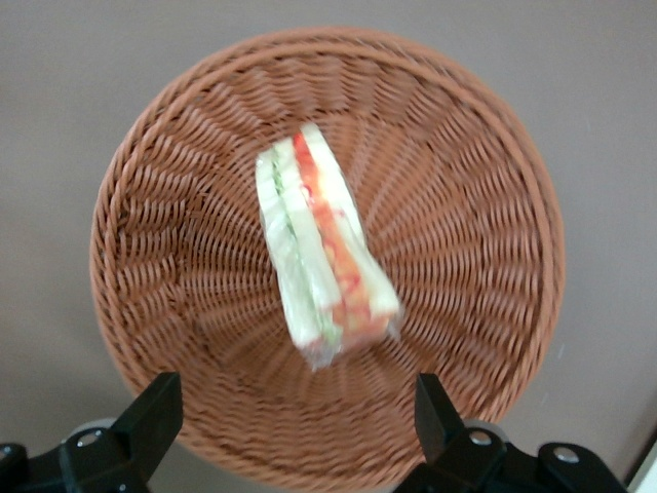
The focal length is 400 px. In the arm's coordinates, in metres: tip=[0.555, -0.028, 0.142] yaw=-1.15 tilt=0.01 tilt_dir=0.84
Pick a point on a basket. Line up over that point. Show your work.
Basket: at (448, 179)
Where the gripper would land: (303, 366)
Error right in the image ≈ 0.095 m
Error up in the image ≈ 0.082 m
Image right, in the arm's axes = (cos(yaw), sin(yaw)) = (cos(-1.15), sin(-1.15)) = (0.408, -0.913)
Image up, in the arm's axes = (-sin(yaw), cos(yaw)) = (0.913, 0.408)
Move = error right × image right + error up × image up = 0.095 × (0.408, -0.913) + 0.082 × (0.913, 0.408) = (0.114, -0.053) m
New position = tip + move = (0.555, -0.028) + (0.114, -0.053) = (0.669, -0.081) m
Length of the move = √(0.114² + (-0.053)²) = 0.126 m
Already lined up (within 0.02 m)? 0.126 ≥ 0.02, so no
